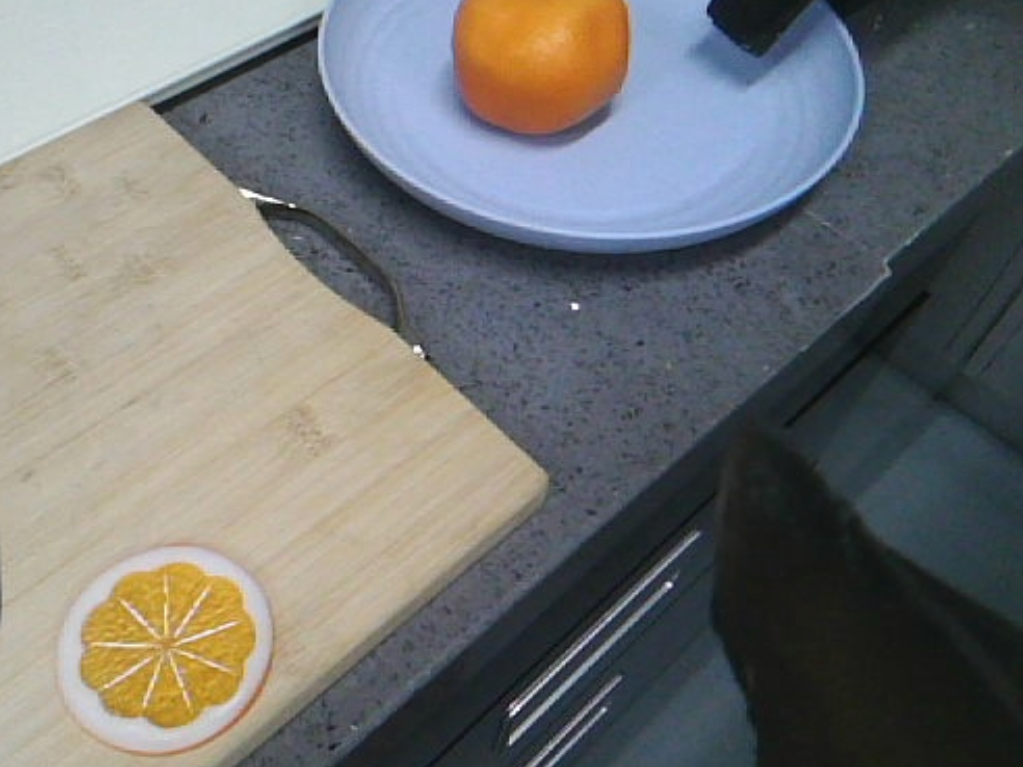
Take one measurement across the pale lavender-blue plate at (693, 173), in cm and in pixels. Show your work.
Physical span ≈ 22.1 cm
Edges: (319, 49), (863, 103)
Span in pixels = √((863 - 319)² + (103 - 49)²) = 547 px
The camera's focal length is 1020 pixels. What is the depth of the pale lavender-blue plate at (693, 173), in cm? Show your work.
Distance from the camera = focal length · physical span / span in pixels = 1020 · 22.1 / 547 = 41.2 cm
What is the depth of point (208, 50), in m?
0.472
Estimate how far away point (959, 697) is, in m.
0.069
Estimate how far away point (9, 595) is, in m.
0.293
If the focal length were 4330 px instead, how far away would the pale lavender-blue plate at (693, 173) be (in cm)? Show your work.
Distance from the camera = focal length · physical span / span in pixels = 4330 · 22.1 / 547 = 174.9 cm
